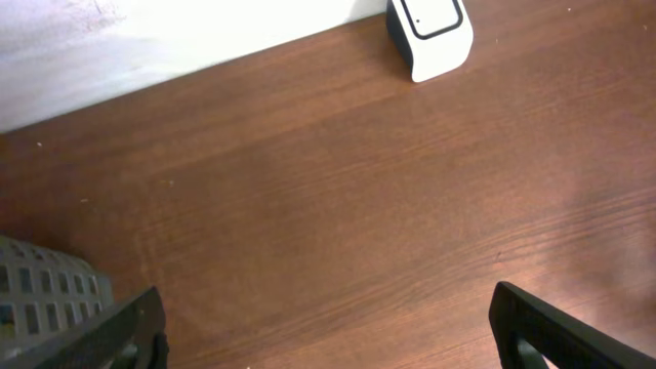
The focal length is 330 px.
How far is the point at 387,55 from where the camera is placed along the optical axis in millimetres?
512

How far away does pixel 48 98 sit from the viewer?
0.491 meters

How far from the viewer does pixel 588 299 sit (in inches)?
15.53

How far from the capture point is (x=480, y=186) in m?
0.443

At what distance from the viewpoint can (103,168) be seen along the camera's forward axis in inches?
18.85

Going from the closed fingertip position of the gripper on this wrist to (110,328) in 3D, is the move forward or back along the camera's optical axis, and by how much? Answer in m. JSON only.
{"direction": "back", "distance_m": 0.023}

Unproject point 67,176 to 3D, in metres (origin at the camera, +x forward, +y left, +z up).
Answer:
(0.478, 0.380, 0.012)

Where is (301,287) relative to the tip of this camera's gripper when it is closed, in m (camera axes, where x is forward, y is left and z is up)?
(0.320, 0.033, -0.094)

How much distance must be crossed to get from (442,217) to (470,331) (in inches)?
5.46

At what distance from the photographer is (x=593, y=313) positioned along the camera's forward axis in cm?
39.0

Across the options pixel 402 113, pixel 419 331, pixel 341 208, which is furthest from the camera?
pixel 402 113

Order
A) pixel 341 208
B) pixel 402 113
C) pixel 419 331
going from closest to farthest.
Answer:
pixel 419 331, pixel 341 208, pixel 402 113

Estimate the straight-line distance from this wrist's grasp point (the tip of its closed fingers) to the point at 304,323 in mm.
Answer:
337

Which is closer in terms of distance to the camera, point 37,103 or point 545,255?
point 545,255

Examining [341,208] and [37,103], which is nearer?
[341,208]

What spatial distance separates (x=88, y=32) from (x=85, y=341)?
490 mm

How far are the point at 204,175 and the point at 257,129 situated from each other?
0.328 ft

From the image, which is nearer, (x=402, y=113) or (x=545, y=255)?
(x=545, y=255)

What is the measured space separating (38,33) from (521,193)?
2.096ft

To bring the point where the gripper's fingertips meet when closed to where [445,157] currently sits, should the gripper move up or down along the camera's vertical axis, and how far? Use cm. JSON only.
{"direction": "up", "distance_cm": 7.2}

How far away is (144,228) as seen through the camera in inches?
17.64

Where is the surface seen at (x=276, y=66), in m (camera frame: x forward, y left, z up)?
(0.519, 0.082, 0.186)

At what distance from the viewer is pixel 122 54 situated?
1.522ft

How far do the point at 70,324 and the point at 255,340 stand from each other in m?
0.188

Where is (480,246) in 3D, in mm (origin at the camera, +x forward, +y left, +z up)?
(420, -191, -78)

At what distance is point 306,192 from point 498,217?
0.253 meters

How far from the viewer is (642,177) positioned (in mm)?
435
